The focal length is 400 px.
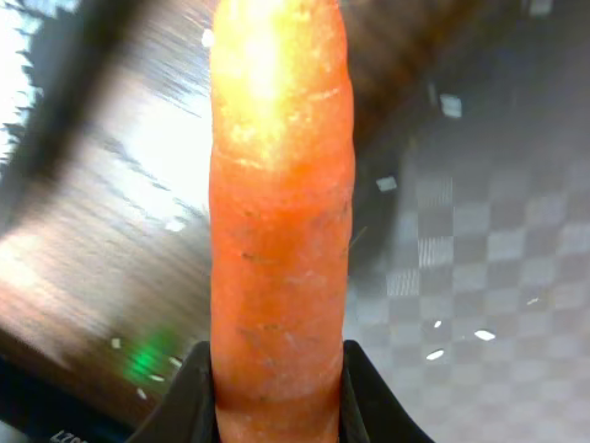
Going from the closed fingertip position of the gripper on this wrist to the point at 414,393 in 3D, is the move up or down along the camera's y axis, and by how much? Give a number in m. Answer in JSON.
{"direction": "down", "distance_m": 0.044}

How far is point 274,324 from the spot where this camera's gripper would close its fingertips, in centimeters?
3.0

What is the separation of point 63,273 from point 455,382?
17.8 centimetres

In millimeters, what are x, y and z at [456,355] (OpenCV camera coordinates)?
(69, 57, 172)

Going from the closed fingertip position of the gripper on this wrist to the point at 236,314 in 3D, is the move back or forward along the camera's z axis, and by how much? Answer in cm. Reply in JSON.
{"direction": "back", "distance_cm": 2.4}

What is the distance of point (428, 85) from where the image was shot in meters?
0.13

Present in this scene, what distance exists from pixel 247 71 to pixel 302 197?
0.071ft

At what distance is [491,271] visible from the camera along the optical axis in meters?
0.15

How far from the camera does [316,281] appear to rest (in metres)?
0.07

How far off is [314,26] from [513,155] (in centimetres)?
10.4

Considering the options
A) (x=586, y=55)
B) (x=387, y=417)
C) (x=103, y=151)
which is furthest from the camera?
(x=103, y=151)

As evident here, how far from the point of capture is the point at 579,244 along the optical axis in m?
0.15

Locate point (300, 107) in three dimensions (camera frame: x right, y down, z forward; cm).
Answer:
(0.1, -1.8, 6.3)

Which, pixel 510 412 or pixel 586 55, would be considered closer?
pixel 586 55

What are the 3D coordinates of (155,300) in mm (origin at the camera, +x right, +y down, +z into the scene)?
(-61, 34, 171)

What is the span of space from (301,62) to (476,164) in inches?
3.89

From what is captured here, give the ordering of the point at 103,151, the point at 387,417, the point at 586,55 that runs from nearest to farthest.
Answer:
the point at 387,417 → the point at 586,55 → the point at 103,151

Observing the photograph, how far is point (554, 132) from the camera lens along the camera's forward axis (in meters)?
0.13

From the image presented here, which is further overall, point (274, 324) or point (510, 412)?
point (510, 412)

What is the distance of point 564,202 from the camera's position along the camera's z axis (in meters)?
0.14

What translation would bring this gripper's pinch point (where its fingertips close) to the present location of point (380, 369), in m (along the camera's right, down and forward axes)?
(0.041, 0.032, 0.083)

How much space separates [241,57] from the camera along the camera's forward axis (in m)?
0.06

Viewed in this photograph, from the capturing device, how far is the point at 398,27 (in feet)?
0.41

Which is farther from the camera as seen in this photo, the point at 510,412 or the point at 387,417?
the point at 510,412

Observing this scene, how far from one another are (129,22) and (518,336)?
188 mm

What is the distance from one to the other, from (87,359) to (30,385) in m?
0.03

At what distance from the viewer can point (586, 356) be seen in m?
0.17
